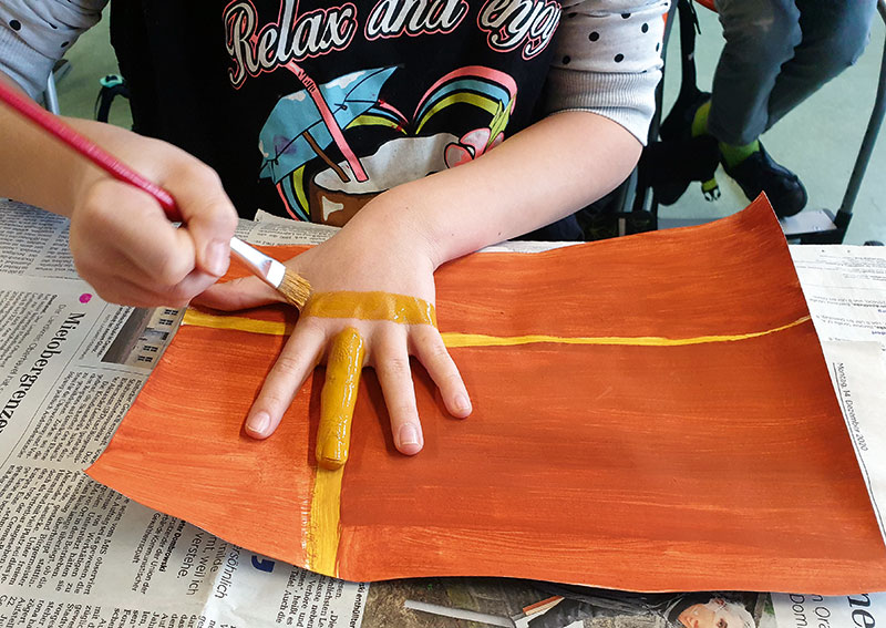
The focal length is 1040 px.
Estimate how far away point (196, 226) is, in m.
0.77
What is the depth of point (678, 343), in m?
0.94
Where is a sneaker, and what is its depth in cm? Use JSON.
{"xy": [769, 183], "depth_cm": 187.8}
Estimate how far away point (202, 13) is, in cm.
108.4
